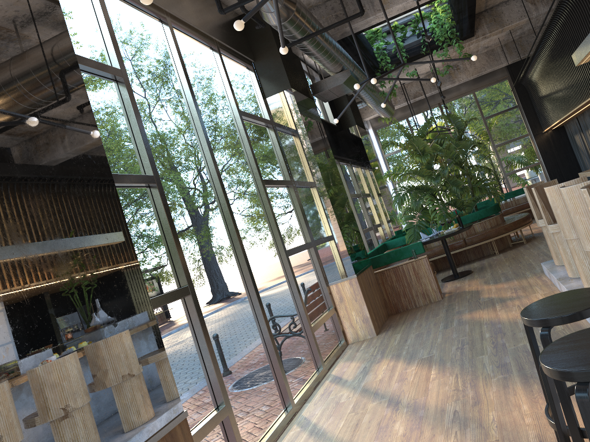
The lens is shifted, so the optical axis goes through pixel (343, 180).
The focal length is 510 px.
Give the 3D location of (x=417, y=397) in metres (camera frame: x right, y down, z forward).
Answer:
(0.55, 1.61, 3.79)

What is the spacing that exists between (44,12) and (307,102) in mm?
4663

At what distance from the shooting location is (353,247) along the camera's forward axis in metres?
6.68

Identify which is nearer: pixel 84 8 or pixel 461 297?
pixel 84 8

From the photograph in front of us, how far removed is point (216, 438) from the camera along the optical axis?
3.34 metres

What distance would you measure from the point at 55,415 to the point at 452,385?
9.11 feet

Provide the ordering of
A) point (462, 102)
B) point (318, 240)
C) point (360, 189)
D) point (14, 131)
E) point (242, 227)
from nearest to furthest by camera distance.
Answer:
point (14, 131)
point (242, 227)
point (318, 240)
point (360, 189)
point (462, 102)

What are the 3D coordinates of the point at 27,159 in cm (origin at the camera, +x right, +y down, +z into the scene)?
(-130, -8, 210)

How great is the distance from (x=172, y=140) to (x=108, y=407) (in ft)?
8.13

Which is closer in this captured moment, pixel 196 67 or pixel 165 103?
pixel 165 103

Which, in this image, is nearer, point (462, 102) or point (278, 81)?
point (278, 81)

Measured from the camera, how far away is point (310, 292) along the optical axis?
19.4 feet

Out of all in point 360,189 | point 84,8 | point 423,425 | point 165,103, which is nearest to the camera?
point 423,425

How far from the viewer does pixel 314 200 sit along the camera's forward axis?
253 inches

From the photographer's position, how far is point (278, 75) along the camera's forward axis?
6567 mm

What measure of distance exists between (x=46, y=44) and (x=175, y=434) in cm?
194

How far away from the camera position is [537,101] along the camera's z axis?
41.7 feet

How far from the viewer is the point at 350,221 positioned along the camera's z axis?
275 inches

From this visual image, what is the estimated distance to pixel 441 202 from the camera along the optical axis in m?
10.6

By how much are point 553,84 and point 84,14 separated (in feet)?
30.3

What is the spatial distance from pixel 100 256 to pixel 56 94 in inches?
31.5

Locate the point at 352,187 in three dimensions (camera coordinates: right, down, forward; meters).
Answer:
(0.18, 0.14, 10.11)

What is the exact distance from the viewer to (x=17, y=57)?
2.25 m
